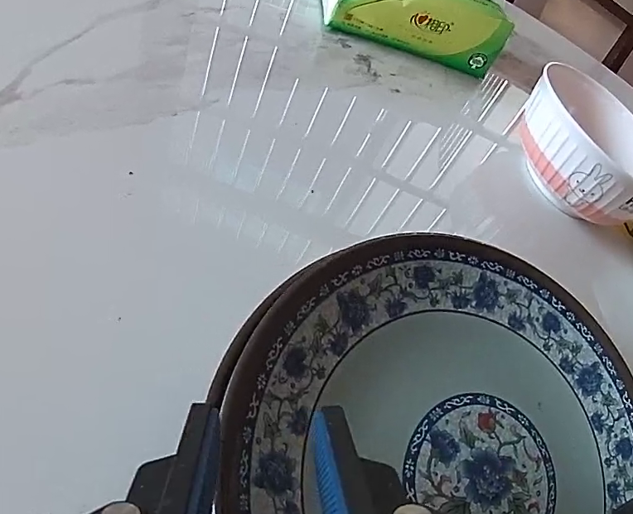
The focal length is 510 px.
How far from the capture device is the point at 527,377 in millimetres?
203

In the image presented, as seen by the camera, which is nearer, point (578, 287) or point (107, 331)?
point (107, 331)

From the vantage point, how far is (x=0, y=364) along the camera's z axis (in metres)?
0.14

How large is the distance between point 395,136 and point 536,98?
0.10m

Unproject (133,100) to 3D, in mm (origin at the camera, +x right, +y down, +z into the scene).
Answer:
(-90, -80, 236)

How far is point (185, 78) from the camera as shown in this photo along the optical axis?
0.846ft

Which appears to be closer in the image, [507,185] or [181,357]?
[181,357]

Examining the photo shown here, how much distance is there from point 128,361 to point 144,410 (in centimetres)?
1.9

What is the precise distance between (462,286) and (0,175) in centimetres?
20.3

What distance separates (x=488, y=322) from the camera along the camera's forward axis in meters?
0.21

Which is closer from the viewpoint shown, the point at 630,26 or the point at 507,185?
the point at 507,185

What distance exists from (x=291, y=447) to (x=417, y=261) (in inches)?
3.57

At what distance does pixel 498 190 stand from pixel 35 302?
0.843 feet

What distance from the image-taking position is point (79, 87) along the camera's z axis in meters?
0.23

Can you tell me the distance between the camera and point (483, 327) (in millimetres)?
207

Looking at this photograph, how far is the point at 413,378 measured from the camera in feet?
0.61

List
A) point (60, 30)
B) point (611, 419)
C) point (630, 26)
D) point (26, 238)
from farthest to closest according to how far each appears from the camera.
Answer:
1. point (630, 26)
2. point (60, 30)
3. point (611, 419)
4. point (26, 238)

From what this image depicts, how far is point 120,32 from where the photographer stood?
0.27m

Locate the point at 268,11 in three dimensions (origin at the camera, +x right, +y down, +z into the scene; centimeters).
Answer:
(-3.0, -17.6, 33.1)

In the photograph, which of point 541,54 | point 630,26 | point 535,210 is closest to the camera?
point 535,210

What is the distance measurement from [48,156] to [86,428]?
0.406 ft

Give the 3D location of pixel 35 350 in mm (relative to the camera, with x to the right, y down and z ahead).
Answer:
(-96, 32, 153)

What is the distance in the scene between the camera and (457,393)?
18.9cm
